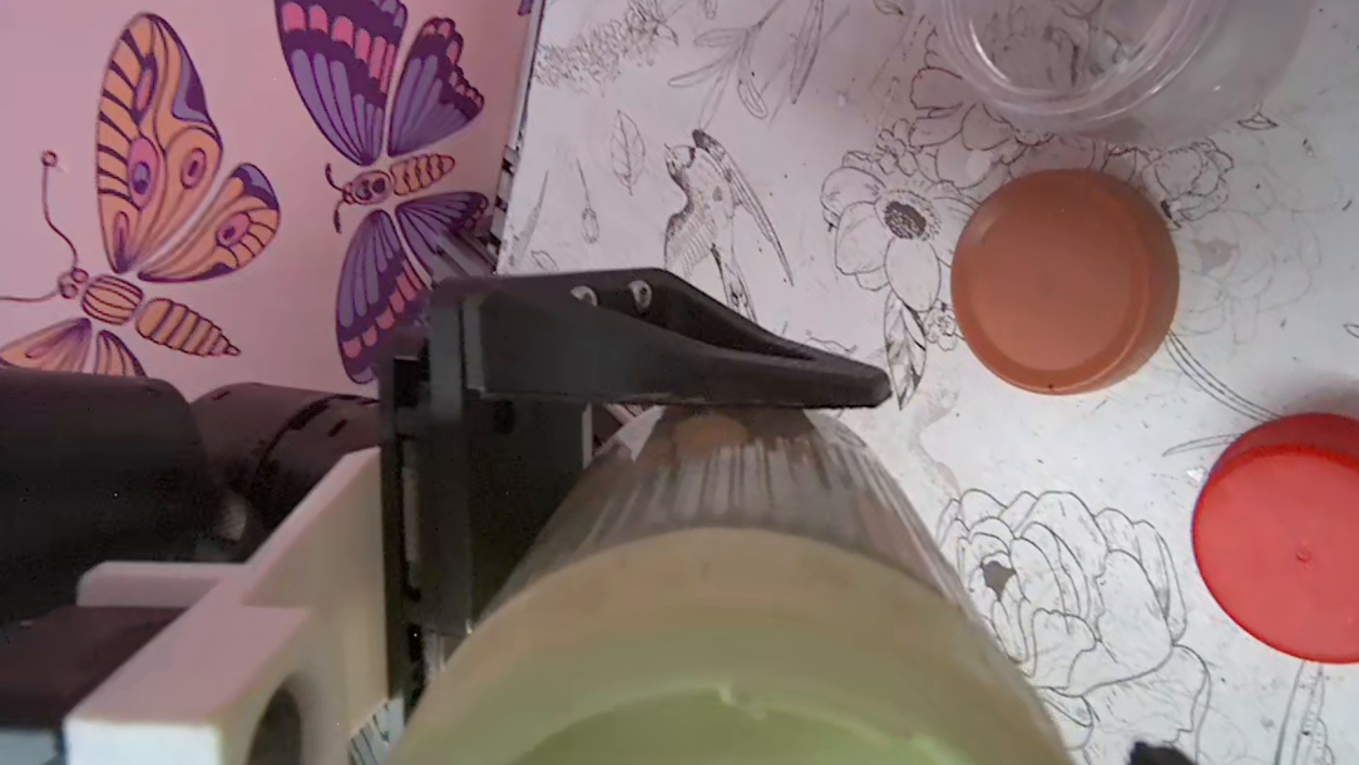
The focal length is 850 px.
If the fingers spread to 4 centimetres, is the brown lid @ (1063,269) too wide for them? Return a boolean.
True
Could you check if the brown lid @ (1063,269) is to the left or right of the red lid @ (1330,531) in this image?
left
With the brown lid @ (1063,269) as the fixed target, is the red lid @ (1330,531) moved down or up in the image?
up
